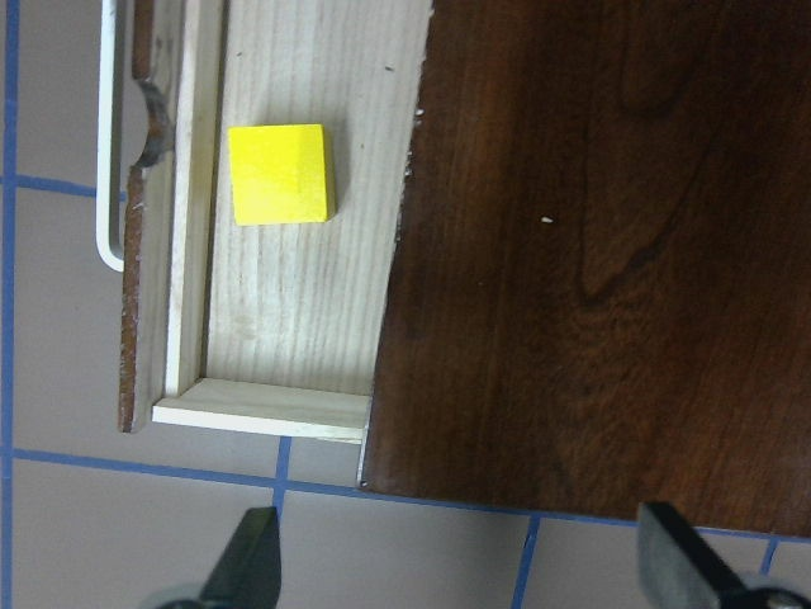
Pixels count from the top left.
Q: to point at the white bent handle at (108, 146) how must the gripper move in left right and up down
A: Left by 17.8 cm and up by 12.6 cm.
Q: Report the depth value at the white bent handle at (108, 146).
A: Around 32.1 cm.
